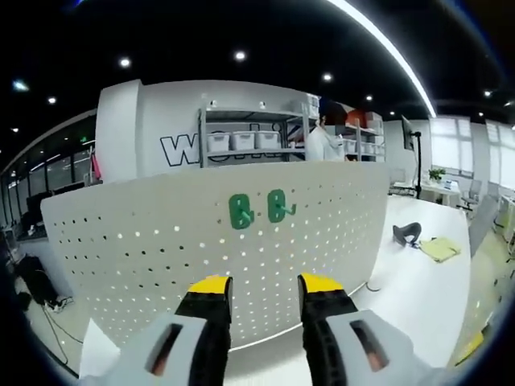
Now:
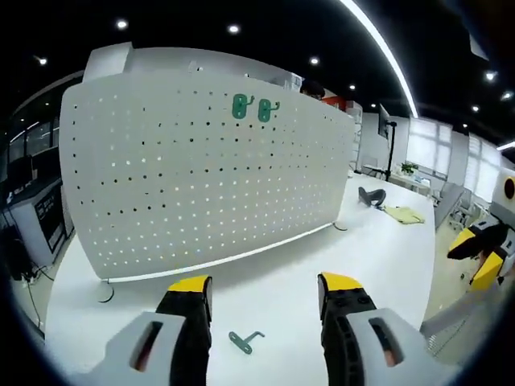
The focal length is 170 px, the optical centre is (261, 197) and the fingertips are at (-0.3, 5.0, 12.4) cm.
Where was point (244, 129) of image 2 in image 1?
[252, 238]
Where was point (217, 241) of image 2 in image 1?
[237, 328]
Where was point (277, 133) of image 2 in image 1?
[294, 229]
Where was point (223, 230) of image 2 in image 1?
[240, 321]
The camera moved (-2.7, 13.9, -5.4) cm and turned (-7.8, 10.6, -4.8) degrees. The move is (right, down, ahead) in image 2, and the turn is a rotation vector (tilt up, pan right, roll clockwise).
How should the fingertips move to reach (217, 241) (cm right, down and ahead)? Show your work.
Match in image 1: (237, 328)
Lens distortion: too large to triangulate
Estimated depth ≈ 32.5 cm
Right of the camera ≈ -8.8 cm
Down from the camera ≈ 8.9 cm
Offset = (right, down, depth) - fingertips = (-8.8, 8.9, 32.5) - (-0.3, 5.0, 12.4) = (-8.5, 3.9, 20.1) cm
Between the fingers? no
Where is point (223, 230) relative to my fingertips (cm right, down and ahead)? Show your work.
Match in image 1: (240, 321)
Lens distortion: too large to triangulate
Estimated depth ≈ 32.4 cm
Right of the camera ≈ -7.5 cm
Down from the camera ≈ 6.5 cm
Offset = (right, down, depth) - fingertips = (-7.5, 6.5, 32.4) - (-0.3, 5.0, 12.4) = (-7.2, 1.5, 20.0) cm
Between the fingers? no
